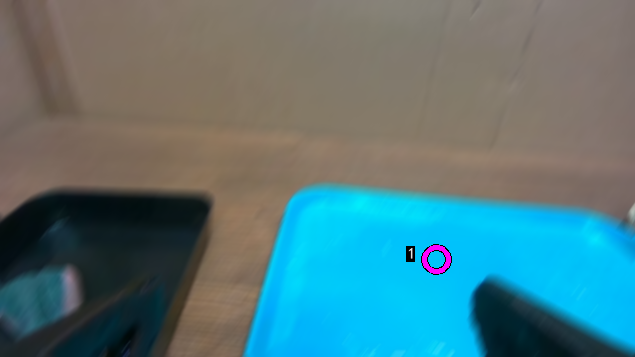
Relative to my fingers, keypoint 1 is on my right.
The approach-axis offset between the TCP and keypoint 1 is 202 millimetres.
